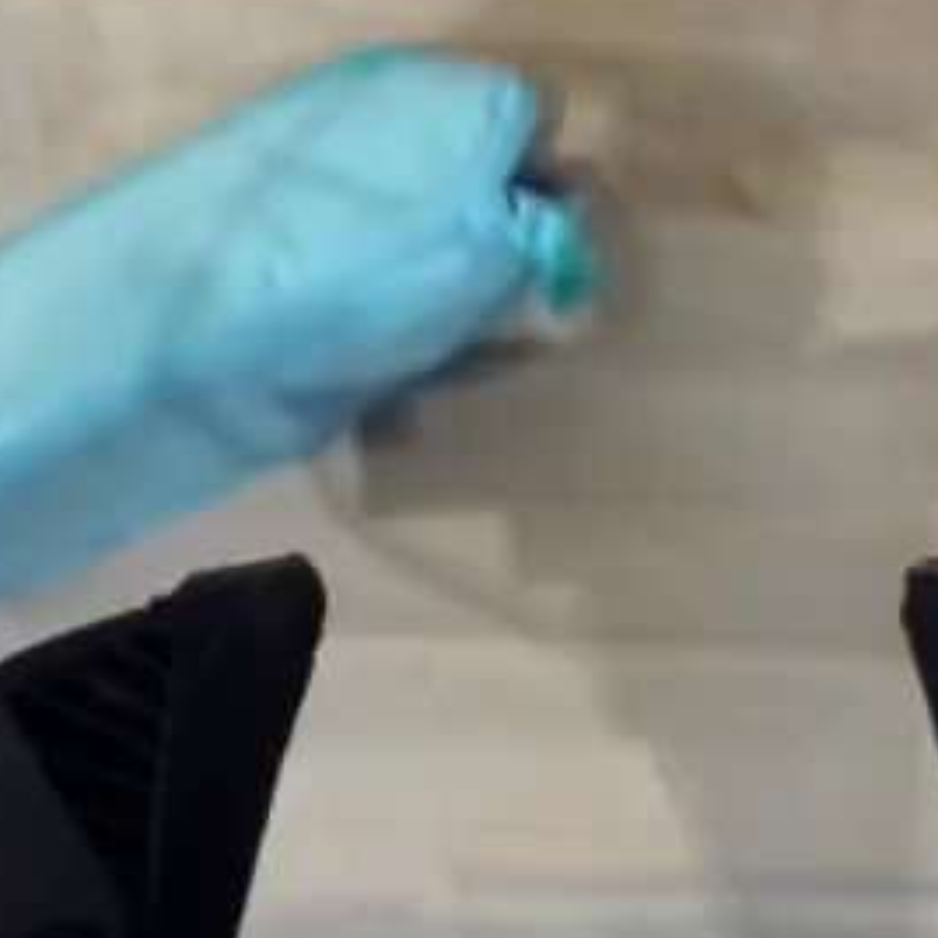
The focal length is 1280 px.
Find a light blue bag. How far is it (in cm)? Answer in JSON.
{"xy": [138, 355], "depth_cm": 28.5}
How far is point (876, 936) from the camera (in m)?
0.441
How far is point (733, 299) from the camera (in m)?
0.383
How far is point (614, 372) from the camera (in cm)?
38.5
